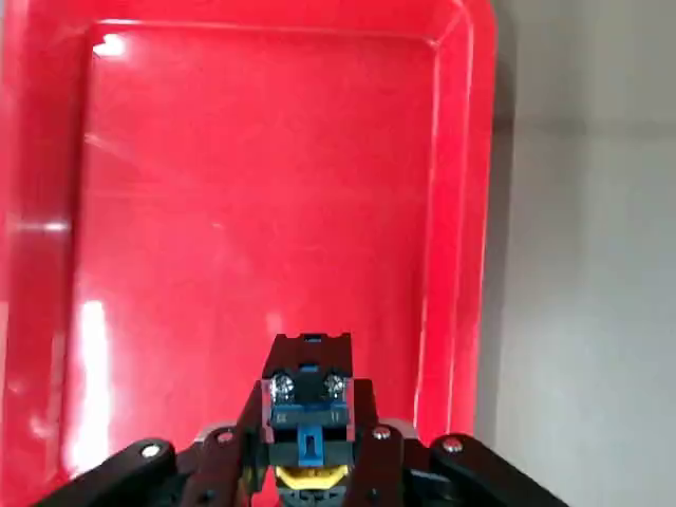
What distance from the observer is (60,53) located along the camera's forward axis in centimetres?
23.1

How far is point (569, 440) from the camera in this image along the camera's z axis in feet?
0.80

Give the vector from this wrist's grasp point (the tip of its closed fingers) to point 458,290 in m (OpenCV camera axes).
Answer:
(0.071, -0.036, 0.059)

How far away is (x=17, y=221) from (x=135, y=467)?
186 mm

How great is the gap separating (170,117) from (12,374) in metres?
0.17

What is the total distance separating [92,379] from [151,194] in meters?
0.12

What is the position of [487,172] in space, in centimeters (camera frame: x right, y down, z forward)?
(7.7, -4.3, 21.2)

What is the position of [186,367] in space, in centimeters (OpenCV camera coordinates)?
(-9.1, 6.6, 24.2)

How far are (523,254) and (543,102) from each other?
0.09m

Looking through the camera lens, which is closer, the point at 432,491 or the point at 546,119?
the point at 432,491

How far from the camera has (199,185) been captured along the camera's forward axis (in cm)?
24.3

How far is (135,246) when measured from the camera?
0.797ft

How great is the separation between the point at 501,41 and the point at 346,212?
5.50 inches

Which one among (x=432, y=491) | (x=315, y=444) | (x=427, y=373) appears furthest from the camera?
(x=427, y=373)

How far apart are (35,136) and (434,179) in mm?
224

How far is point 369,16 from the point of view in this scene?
0.744 ft

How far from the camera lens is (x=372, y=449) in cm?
10.1

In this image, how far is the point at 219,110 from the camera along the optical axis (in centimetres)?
24.3

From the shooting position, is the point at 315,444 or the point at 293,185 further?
the point at 293,185

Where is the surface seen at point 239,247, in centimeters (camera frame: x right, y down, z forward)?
(-5.9, -0.5, 24.2)

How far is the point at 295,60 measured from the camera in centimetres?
24.2

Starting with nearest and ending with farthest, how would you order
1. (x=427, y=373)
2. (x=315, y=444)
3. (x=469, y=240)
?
1. (x=315, y=444)
2. (x=469, y=240)
3. (x=427, y=373)

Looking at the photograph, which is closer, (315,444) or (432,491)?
(432,491)

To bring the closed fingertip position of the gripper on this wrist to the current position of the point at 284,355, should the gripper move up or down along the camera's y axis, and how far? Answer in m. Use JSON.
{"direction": "up", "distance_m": 0.021}

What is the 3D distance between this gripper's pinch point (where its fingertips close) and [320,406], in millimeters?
33

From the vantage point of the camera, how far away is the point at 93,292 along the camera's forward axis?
24.3 centimetres

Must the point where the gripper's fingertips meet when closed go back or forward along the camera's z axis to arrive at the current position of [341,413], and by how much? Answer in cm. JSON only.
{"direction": "back", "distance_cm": 3.3}
